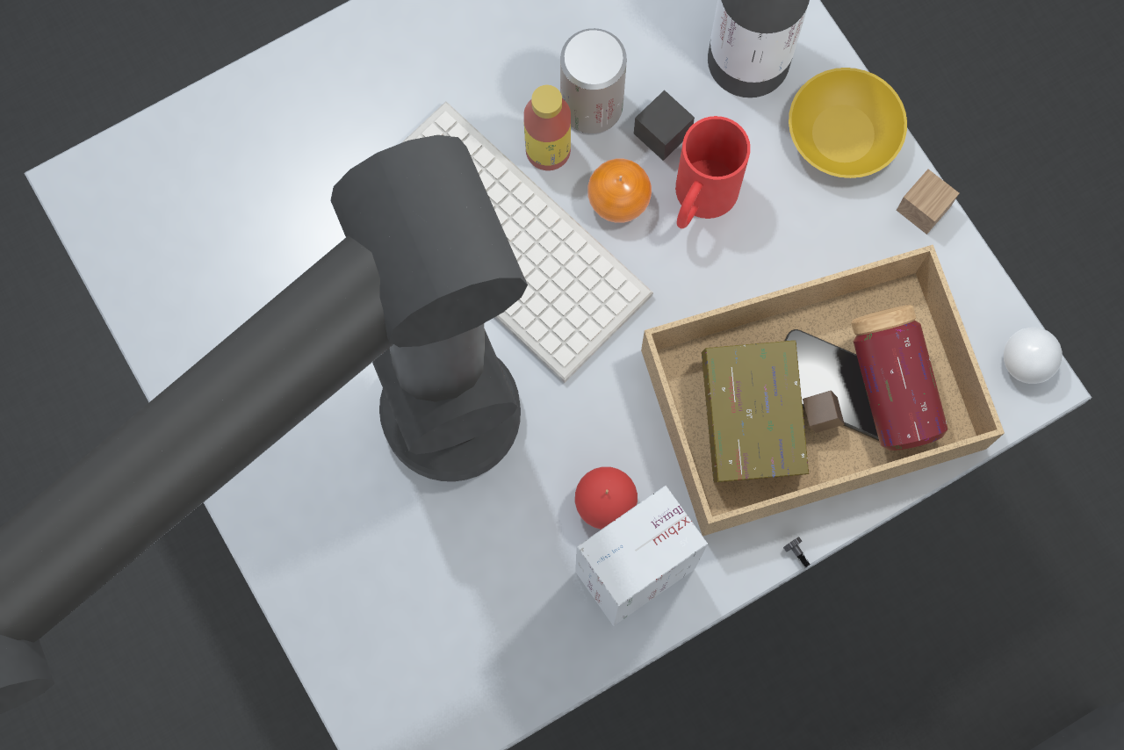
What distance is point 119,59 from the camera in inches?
99.23

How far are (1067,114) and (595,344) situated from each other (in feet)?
3.515

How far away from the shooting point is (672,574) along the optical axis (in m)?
1.602

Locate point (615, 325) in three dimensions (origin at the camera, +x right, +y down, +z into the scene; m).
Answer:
(0.054, -0.050, 1.761)

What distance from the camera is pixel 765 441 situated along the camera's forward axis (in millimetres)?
1683

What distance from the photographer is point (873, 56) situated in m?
2.520

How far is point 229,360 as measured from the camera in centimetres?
123.0

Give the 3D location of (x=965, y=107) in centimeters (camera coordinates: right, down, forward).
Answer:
(58.1, -38.5, 250.0)

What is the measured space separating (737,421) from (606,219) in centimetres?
25.6

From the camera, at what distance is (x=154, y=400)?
125.4 cm

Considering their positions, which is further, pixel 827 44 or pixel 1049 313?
pixel 1049 313

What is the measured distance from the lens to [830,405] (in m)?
1.704

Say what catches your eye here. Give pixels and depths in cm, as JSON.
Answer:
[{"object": "box", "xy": [754, 411], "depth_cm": 168.5}]

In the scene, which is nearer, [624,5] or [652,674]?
[624,5]

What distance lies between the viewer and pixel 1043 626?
7.595 ft

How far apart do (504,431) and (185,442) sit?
20.81 inches

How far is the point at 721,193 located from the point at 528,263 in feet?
0.686

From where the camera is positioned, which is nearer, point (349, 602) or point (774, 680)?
point (349, 602)
